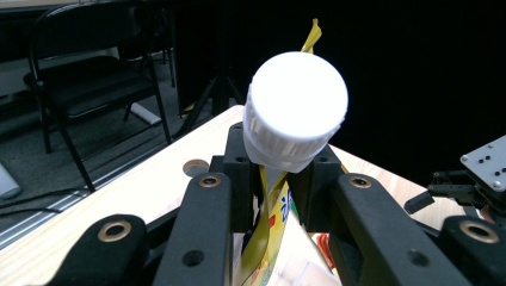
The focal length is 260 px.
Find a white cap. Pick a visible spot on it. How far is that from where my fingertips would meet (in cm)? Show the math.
Where the fingertips would meet: at (275, 147), depth ≈ 11.2 cm
White cap: at (296, 107), depth ≈ 6.5 cm
Forward = object depth - fingertip depth = 6.5 - 11.2 = -4.7 cm
Right of the fingertips ≈ 0.1 cm
Down from the fingertips ≈ -1.1 cm
Total distance = √(forward² + right² + down²) = √((-4.7)² + 0.1² + (-1.1)²) = 4.8 cm
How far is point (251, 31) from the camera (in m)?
1.276
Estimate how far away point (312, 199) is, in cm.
8.5
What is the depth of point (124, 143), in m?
1.408
